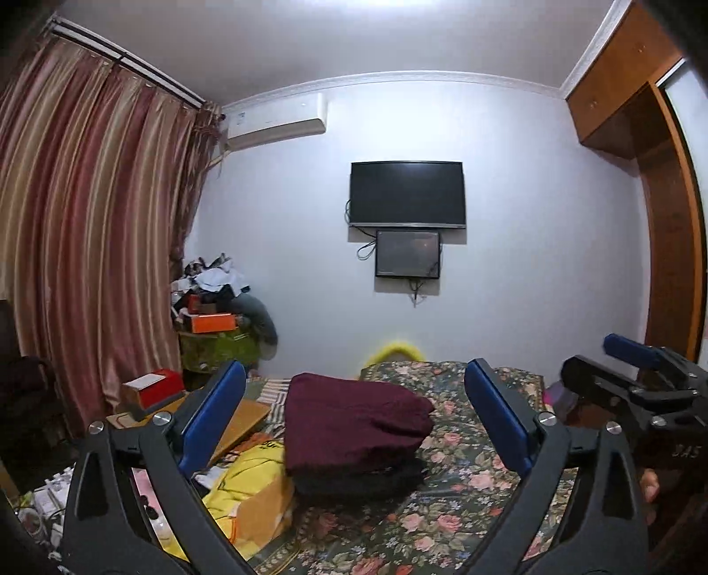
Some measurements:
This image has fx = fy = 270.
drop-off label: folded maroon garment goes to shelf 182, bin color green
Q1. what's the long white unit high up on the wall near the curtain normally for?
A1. cooling or heating the room

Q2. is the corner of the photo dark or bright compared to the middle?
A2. darker at the corners

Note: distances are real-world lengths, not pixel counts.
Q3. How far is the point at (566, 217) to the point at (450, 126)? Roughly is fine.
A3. 1.0 m

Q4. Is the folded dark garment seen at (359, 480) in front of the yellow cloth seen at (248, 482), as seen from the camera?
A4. yep

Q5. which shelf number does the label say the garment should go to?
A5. it should go to shelf 182.

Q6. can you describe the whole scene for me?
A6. it's a bedroom with a floral-covered bed, and a folded maroon garment sits on top of something dark in the middle. two dark screens hang on the pale wall, with striped curtains and a messy pile of stuff to the left and wooden cabinets to the right. the black gripper arms with blue pads reach in from the bottom and right.

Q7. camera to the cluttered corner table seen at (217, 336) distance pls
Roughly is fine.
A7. 1.5 m

